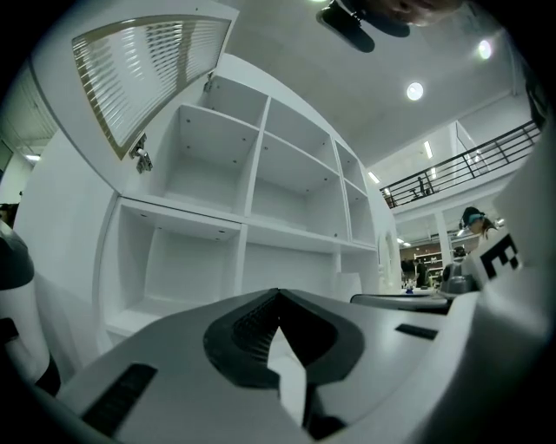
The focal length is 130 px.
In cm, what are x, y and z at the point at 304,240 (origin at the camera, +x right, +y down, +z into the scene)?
(8.6, 5.6, 41.3)

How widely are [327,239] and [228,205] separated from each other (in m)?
0.396

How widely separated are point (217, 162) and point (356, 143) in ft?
15.815

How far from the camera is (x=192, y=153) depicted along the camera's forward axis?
0.453 metres

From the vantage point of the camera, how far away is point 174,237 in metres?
0.382

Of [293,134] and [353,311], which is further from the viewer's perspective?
[293,134]

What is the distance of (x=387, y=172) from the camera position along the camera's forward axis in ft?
12.956

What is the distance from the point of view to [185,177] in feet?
1.464

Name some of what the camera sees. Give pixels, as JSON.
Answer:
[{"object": "metal latch", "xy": [142, 156]}]

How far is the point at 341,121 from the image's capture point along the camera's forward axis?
3.113 metres

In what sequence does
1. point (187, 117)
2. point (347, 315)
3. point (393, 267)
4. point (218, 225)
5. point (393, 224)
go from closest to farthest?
point (347, 315)
point (218, 225)
point (187, 117)
point (393, 267)
point (393, 224)

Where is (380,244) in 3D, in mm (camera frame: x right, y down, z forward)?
(1054, 225, 1140)

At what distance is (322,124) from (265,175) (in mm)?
1351

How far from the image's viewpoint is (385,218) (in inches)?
60.02

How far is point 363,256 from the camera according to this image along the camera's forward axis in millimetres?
647

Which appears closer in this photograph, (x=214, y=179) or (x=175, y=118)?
(x=175, y=118)

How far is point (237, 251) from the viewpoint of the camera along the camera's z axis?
0.266 m

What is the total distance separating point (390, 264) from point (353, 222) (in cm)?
117.3
